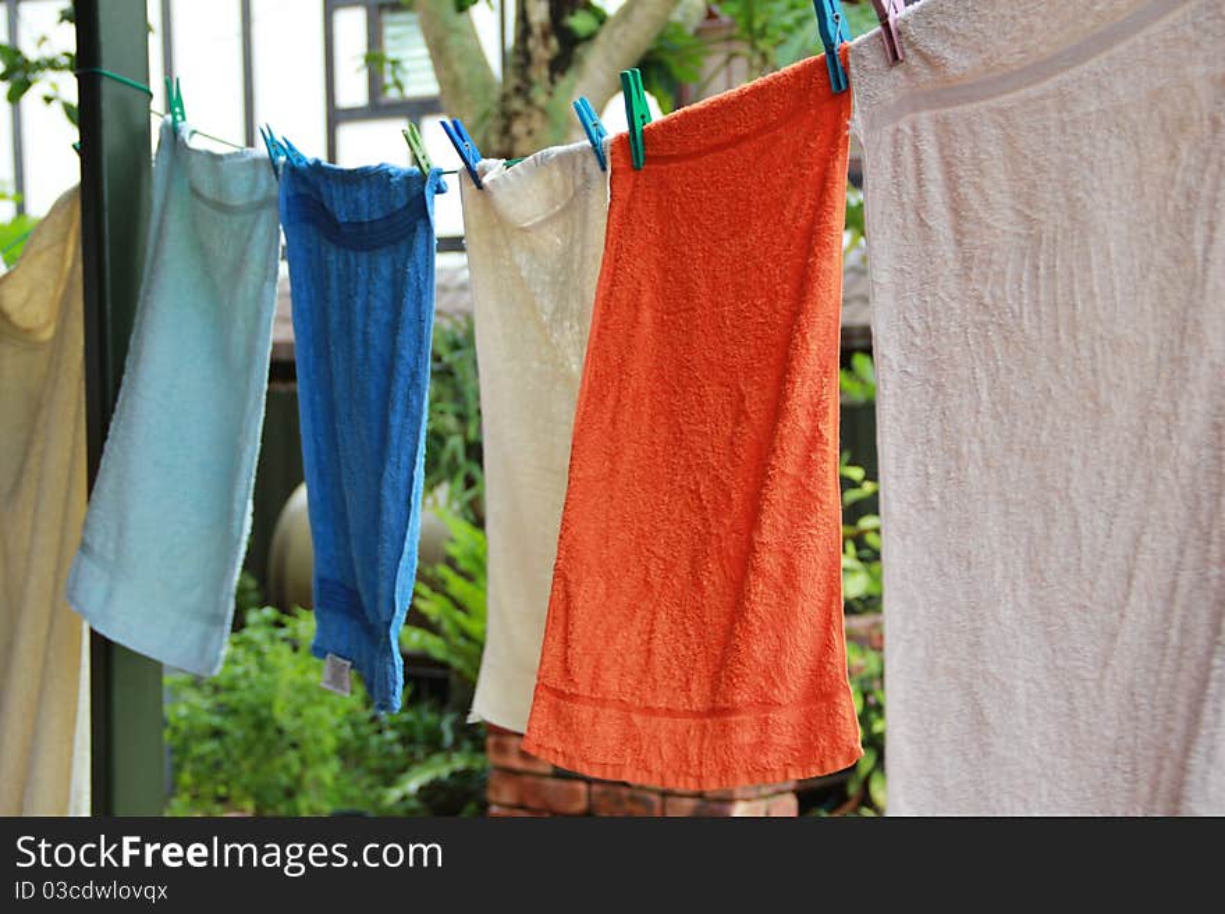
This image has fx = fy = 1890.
<question>What length does the white towel seen at (528, 386) have, in meters? Reply in plain English.</question>
<answer>I make the white towel seen at (528, 386) about 0.59 m.</answer>
<question>Which object is physically larger, the red brick seen at (731, 806) or the blue towel seen at (361, 398)? Reply in plain English.</question>
<answer>The blue towel is physically larger.</answer>
<question>Report the longest visible dimension of the orange towel seen at (707, 458). Measure in meters. Reply in plain English.</question>
<answer>Around 0.62 m long.</answer>
